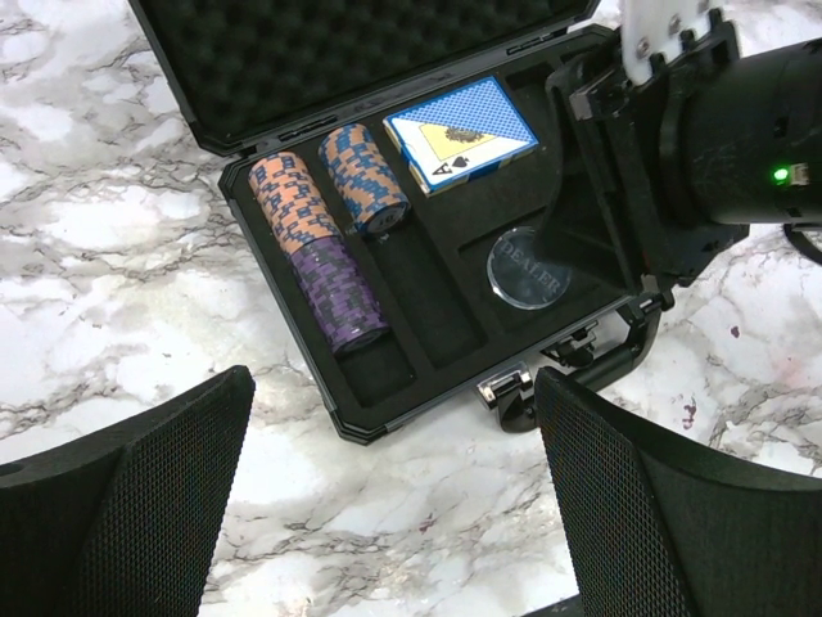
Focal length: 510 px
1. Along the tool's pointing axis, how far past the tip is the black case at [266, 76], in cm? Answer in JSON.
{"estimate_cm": 26.6}
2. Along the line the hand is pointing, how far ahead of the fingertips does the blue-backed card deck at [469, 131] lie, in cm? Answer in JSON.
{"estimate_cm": 24.4}
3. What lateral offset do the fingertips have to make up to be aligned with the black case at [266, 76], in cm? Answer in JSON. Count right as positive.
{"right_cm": -9.5}
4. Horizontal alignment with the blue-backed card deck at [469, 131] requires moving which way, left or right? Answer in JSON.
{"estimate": "right"}
